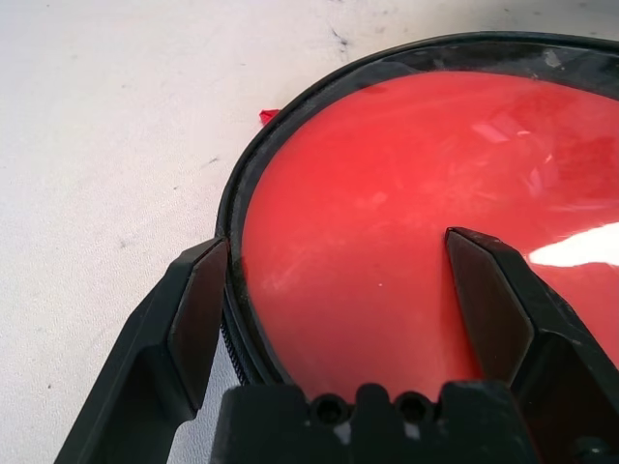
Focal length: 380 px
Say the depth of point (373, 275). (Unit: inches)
4.7in

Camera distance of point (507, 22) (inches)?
6.9in

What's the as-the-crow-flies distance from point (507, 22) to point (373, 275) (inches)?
5.6in

